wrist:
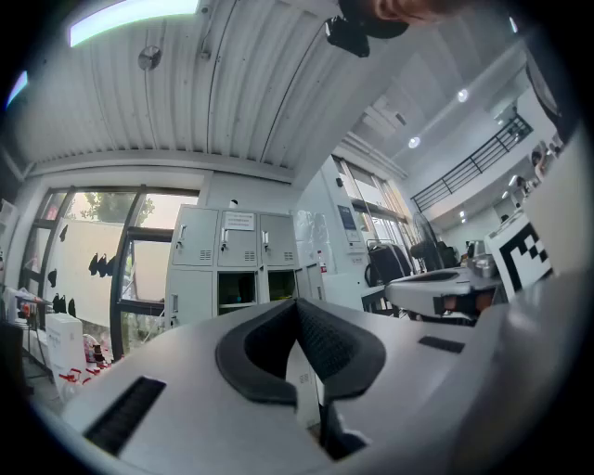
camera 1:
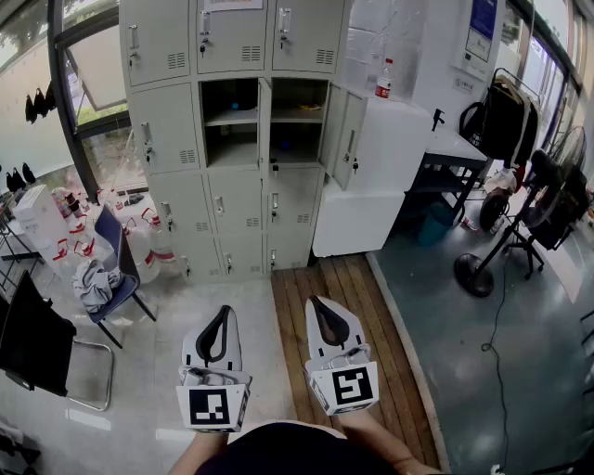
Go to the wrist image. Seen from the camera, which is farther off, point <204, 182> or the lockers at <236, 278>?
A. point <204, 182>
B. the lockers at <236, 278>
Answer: A. point <204, 182>
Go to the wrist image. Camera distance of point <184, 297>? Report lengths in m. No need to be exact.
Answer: 0.7 m.
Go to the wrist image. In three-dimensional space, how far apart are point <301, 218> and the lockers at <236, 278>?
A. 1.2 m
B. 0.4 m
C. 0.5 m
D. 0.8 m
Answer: D. 0.8 m
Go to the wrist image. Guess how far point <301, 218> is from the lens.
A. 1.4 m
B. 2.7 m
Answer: A. 1.4 m
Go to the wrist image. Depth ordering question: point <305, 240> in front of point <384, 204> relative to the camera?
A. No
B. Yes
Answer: B. Yes
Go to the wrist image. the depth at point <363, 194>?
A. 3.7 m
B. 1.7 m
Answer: A. 3.7 m
